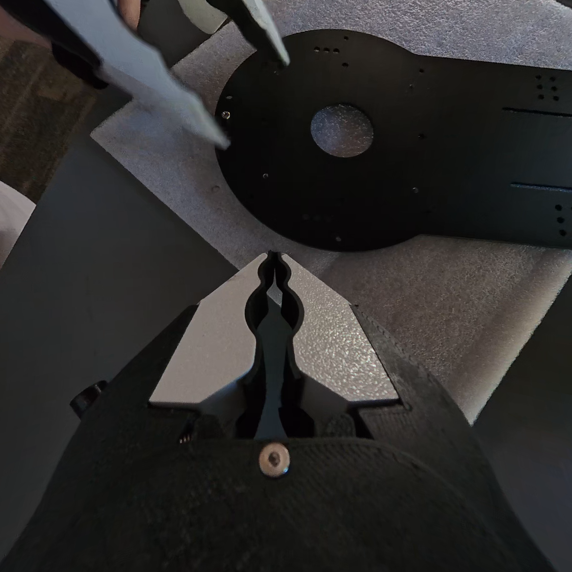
- Please compute the straight-line distance between pixel <299, 273> and pixel <304, 214>. Report lengths in cm.
= 5.1
- Depth estimate for pixel <252, 268>, please. Report lengths in cm.
= 11.7
- What is the depth value of pixel <494, 50>? Report lengths in cm.
= 18.5
- Nearer to camera: pixel <425, 93>, or pixel <4, 1>?
= pixel <4, 1>
- Find the depth of pixel <531, 329>. Report lengths in cm.
= 14.7
